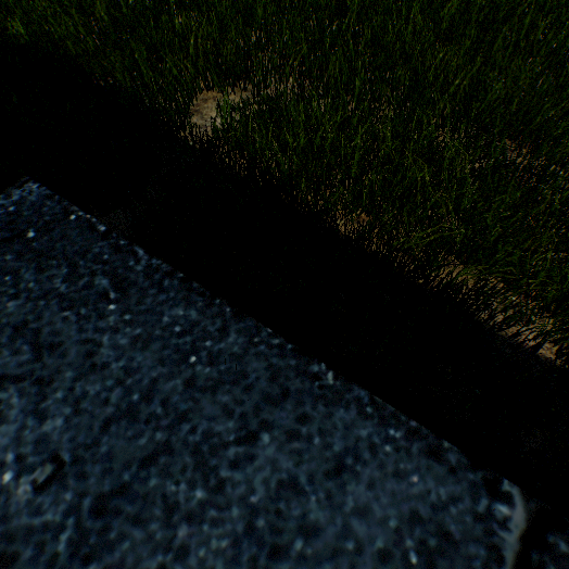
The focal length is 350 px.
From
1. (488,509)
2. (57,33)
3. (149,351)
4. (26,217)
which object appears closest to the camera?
(488,509)

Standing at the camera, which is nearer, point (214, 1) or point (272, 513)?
point (272, 513)

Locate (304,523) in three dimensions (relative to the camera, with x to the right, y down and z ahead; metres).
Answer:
(0.11, 1.18, 1.76)

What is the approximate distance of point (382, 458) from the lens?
1.88m

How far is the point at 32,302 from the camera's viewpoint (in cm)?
252

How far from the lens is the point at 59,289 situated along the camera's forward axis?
2.56 metres

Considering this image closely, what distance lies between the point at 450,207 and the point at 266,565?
2.95 metres

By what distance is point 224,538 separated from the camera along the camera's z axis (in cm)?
176

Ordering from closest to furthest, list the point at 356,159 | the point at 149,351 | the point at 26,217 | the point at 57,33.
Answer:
the point at 149,351 → the point at 26,217 → the point at 356,159 → the point at 57,33

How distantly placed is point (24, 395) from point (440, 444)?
241cm

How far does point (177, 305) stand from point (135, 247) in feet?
2.14

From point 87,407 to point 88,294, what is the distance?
0.79 meters

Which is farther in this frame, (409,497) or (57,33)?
(57,33)

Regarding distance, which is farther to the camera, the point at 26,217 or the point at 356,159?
the point at 356,159

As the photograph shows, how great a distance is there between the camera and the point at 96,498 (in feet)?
6.19

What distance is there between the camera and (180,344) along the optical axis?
229 cm

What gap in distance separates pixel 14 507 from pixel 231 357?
1.27 metres

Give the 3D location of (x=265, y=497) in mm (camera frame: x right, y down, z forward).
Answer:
(-90, 1088, 1829)

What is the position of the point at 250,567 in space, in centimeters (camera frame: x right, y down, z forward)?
(-15, 132, 169)

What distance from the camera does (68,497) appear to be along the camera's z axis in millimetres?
1898

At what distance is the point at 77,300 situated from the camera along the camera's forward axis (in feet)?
8.21

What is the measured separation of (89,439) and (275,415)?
103cm

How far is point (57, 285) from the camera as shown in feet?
8.46
